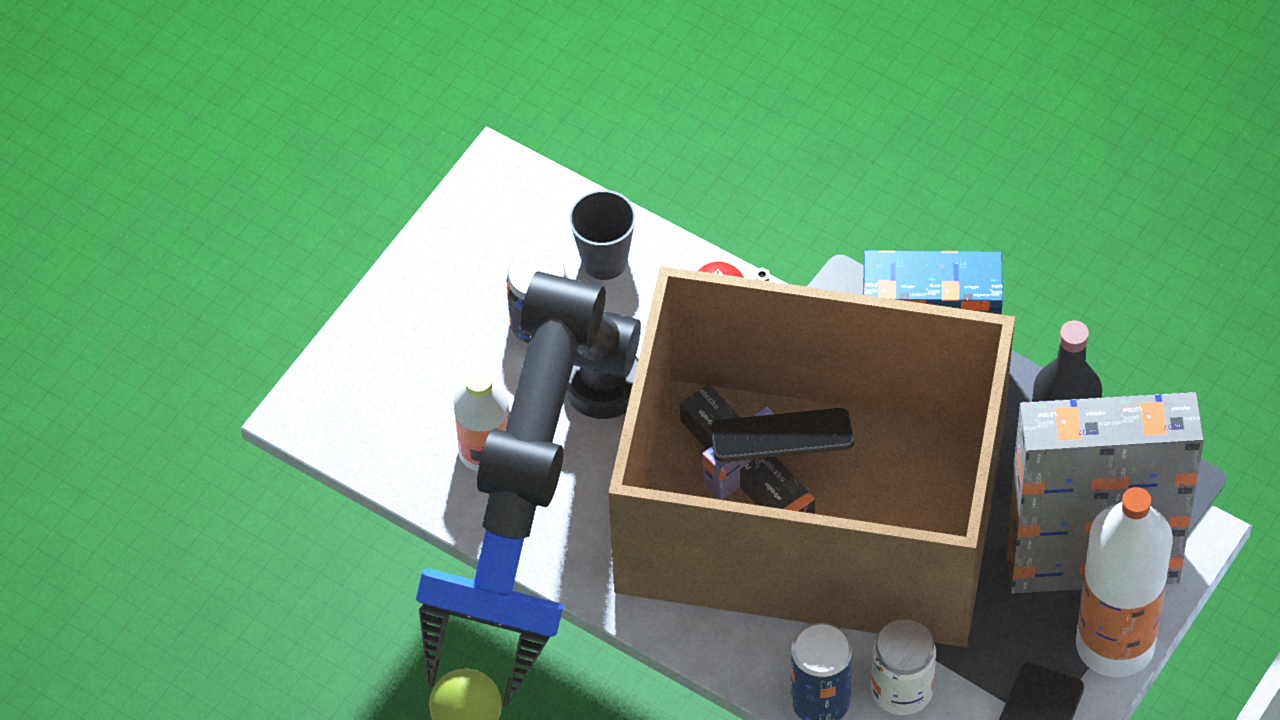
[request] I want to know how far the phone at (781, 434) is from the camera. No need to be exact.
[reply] 4.7 m.
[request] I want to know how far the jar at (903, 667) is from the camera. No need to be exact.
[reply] 4.6 m.
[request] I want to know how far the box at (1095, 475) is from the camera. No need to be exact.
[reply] 4.5 m.
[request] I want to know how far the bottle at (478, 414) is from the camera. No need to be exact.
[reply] 4.7 m.
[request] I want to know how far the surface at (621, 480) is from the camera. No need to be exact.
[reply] 4.6 m.
